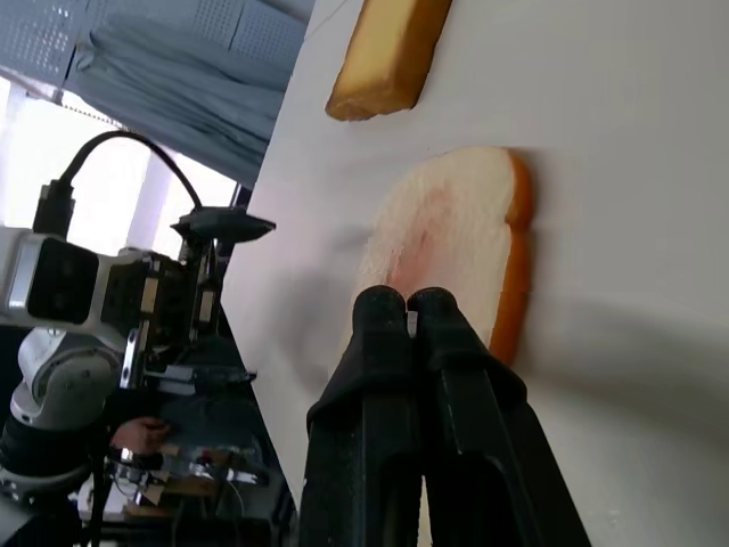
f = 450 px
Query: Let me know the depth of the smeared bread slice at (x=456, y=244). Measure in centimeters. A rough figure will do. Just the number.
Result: 17
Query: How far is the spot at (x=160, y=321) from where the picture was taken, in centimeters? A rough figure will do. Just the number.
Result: 27
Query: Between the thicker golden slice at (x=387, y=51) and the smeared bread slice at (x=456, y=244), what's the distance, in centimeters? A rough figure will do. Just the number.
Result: 16
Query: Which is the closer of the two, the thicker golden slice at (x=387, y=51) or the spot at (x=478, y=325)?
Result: spot at (x=478, y=325)
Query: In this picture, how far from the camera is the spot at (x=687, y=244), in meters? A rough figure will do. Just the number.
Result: 0.11
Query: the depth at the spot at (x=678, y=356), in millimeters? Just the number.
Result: 103
